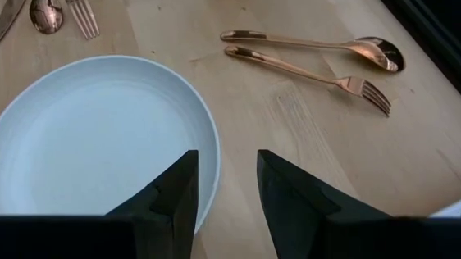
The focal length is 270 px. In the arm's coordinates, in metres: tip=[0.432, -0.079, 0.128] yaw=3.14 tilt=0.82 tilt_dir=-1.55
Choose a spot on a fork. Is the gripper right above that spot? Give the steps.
Fork: pixel (309, 71)
Spot straight below the gripper: (220, 203)
Error right in the picture ≈ 0.098 m
Error up in the picture ≈ 0.129 m
Picture right, in the arm's axes = (cos(yaw), sin(yaw)) = (cos(3.14), sin(3.14)) = (-1.000, 0.002)
Picture up, in the arm's axes = (-sin(yaw), cos(yaw)) = (-0.002, -1.000)
Move = error right * picture right + error up * picture up = 0.098 * (-1.000, 0.002) + 0.129 * (-0.002, -1.000) = (-0.098, -0.129) m
Target = tip + move = (0.432, -0.079) + (-0.098, -0.129) = (0.334, -0.208) m
Distance to move = sqrt((-0.098)^2 + (-0.129)^2) = 0.162 m
Lined up (within 0.02 m)? 0.162 >= 0.02, so no
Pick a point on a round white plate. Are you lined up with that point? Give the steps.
Round white plate: pixel (89, 144)
Spot straight below the gripper: (220, 203)
Error right in the picture ≈ -0.118 m
Error up in the picture ≈ 0.050 m
Picture right, in the arm's axes = (cos(yaw), sin(yaw)) = (cos(3.14), sin(3.14)) = (-1.000, 0.002)
Picture up, in the arm's axes = (-sin(yaw), cos(yaw)) = (-0.002, -1.000)
Move = error right * picture right + error up * picture up = -0.118 * (-1.000, 0.002) + 0.050 * (-0.002, -1.000) = (0.118, -0.050) m
Target = tip + move = (0.432, -0.079) + (0.118, -0.050) = (0.550, -0.129) m
Distance to move = sqrt(0.118^2 + (-0.050)^2) = 0.128 m
Lined up (within 0.02 m)? 0.128 >= 0.02, so no
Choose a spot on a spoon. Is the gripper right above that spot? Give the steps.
Spoon: pixel (309, 43)
Spot straight below the gripper: (220, 203)
Error right in the picture ≈ 0.105 m
Error up in the picture ≈ 0.168 m
Picture right, in the arm's axes = (cos(yaw), sin(yaw)) = (cos(3.14), sin(3.14)) = (-1.000, 0.002)
Picture up, in the arm's axes = (-sin(yaw), cos(yaw)) = (-0.002, -1.000)
Move = error right * picture right + error up * picture up = 0.105 * (-1.000, 0.002) + 0.168 * (-0.002, -1.000) = (-0.105, -0.168) m
Target = tip + move = (0.432, -0.079) + (-0.105, -0.168) = (0.327, -0.247) m
Distance to move = sqrt((-0.105)^2 + (-0.168)^2) = 0.198 m
Lined up (within 0.02 m)? 0.198 >= 0.02, so no
